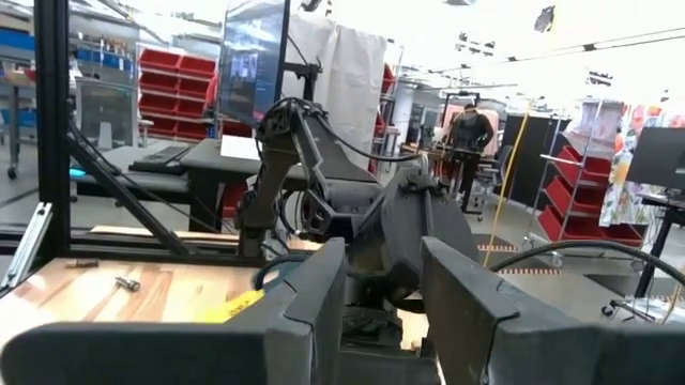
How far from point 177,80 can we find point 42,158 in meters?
4.922

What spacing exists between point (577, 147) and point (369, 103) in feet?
8.150

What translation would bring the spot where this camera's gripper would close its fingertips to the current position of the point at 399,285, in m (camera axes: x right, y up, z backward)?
(0.022, -0.038, -0.105)

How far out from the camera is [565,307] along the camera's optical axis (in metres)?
2.673

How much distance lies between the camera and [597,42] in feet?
12.241

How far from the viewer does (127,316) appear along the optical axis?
0.522m

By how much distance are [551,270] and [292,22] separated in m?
3.216

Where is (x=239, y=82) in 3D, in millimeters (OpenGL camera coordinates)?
(-403, 413, -1281)

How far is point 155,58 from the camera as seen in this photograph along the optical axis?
486.4 cm

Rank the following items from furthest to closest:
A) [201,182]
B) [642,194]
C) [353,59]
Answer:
[642,194] > [353,59] > [201,182]

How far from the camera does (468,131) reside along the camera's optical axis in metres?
4.509

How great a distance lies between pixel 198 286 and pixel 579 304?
122.36 inches

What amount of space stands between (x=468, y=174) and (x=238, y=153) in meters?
3.991

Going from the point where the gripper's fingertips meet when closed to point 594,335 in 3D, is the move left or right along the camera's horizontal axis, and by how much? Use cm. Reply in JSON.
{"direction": "right", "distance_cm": 1.9}

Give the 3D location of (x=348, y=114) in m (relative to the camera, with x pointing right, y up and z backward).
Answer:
(0.003, 0.534, -2.344)

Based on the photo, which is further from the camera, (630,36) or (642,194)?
(630,36)

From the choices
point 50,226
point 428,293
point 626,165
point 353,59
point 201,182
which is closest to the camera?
point 428,293

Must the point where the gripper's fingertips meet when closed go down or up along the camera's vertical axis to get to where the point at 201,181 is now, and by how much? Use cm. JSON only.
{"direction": "up", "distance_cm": 5.6}

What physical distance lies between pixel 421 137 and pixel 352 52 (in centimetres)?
310.9

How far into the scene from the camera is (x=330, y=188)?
0.972 ft

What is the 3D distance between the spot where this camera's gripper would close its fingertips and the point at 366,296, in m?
0.150

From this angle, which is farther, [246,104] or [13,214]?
[13,214]

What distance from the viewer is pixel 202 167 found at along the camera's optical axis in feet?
3.303

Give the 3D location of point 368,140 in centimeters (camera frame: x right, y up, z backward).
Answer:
(14.7, 37.5, -244.1)

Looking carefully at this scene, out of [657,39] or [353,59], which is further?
[657,39]

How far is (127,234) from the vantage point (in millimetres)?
751

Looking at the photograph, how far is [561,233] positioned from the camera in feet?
11.490
